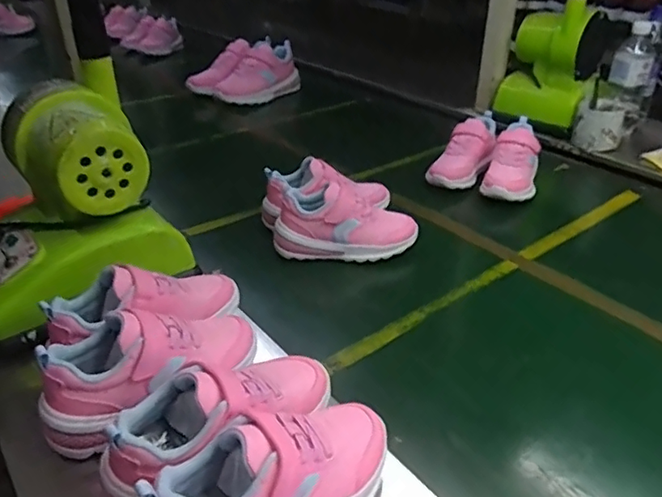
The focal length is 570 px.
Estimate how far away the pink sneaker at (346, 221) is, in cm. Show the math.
Edge pixels: (274, 222), (418, 229)
Real size across the line of sight ≈ 20.0 cm
Apparent size = √((418 − 274)² + (229 − 222)²) = 144 px
Distance from the camera = focal length × real size / apparent size = 570 × 20.0 / 144 = 79.2 cm
